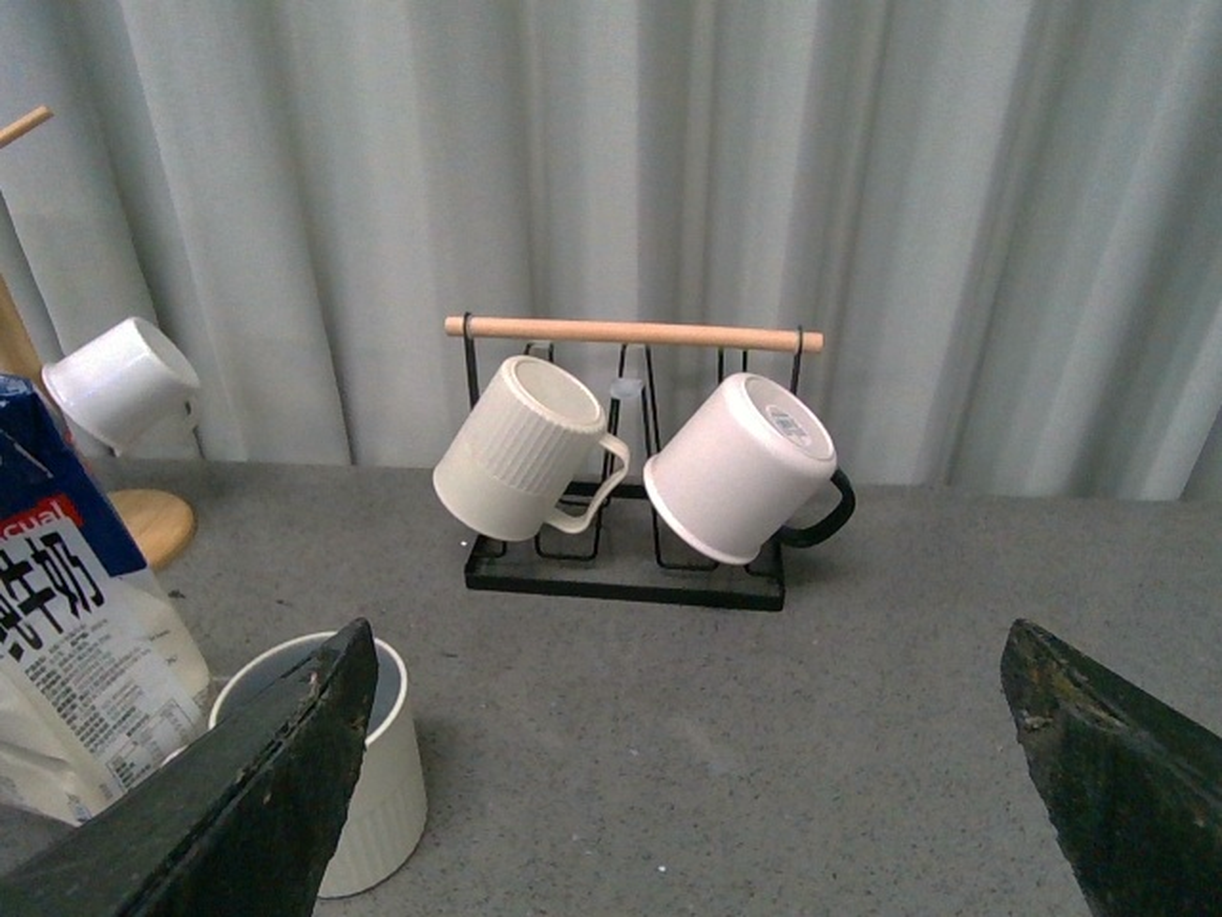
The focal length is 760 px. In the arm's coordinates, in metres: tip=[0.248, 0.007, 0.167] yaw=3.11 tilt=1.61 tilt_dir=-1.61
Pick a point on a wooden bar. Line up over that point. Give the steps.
Wooden bar: at (485, 325)
Where the gripper would land: below the image
Offset right in the image: about -0.096 m
Offset up in the image: about 0.422 m
Image right, in the arm's axes = (cos(yaw), sin(yaw)) = (cos(3.11), sin(3.11)) = (-1.000, 0.032)
Image up, in the arm's axes = (-sin(yaw), cos(yaw)) = (-0.032, -1.000)
Move = offset right * image right + offset up * image up = -0.096 * (-1.000, 0.032) + 0.422 * (-0.032, -1.000) = (0.082, -0.425) m
Goal = tip + move = (0.248, 0.007) + (0.082, -0.425) = (0.330, -0.418) m
Distance to move = sqrt(0.082^2 + (-0.425)^2) = 0.433 m
Already lined up (within 0.02 m)? 0.433 >= 0.02, so no
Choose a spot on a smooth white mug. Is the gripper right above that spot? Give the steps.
Smooth white mug: at (537, 421)
Where the gripper would land: below the image
Offset right in the image: about -0.055 m
Offset up in the image: about 0.330 m
Image right, in the arm's axes = (cos(yaw), sin(yaw)) = (cos(3.11), sin(3.11)) = (-1.000, 0.032)
Image up, in the arm's axes = (-sin(yaw), cos(yaw)) = (-0.032, -1.000)
Move = offset right * image right + offset up * image up = -0.055 * (-1.000, 0.032) + 0.330 * (-0.032, -1.000) = (0.044, -0.332) m
Goal = tip + move = (0.248, 0.007) + (0.044, -0.332) = (0.292, -0.325) m
Distance to move = sqrt(0.044^2 + (-0.332)^2) = 0.335 m
Lined up (within 0.02 m)? 0.335 >= 0.02, so no
